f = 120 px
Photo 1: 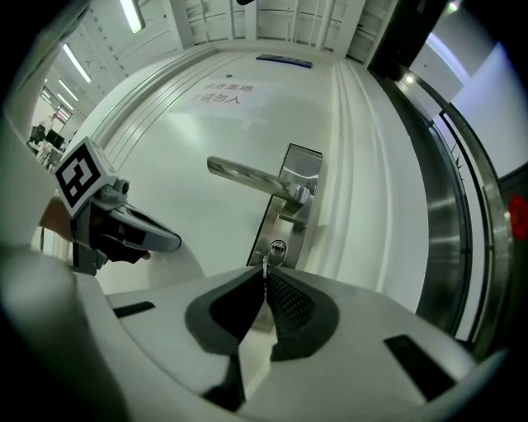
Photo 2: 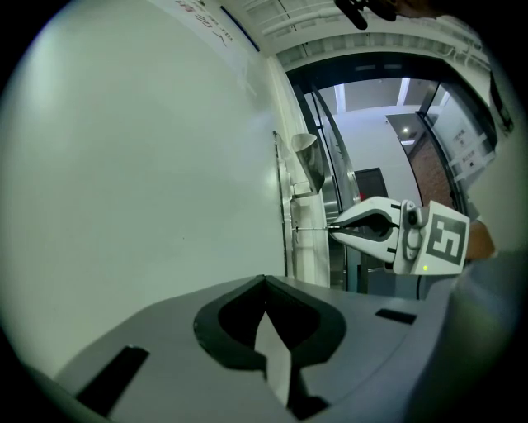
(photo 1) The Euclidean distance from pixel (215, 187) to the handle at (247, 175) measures 9.6 cm.
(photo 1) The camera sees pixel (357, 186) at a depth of 16.9 cm.
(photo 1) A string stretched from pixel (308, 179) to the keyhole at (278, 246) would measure 12.3 cm.
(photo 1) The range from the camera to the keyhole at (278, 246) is 17.0 cm.
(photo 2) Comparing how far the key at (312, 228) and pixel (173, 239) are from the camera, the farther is the key at (312, 228).
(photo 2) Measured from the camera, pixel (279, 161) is 21.5 cm away.
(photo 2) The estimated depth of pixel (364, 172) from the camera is 255.1 cm.
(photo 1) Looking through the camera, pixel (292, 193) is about 13.6 cm away.
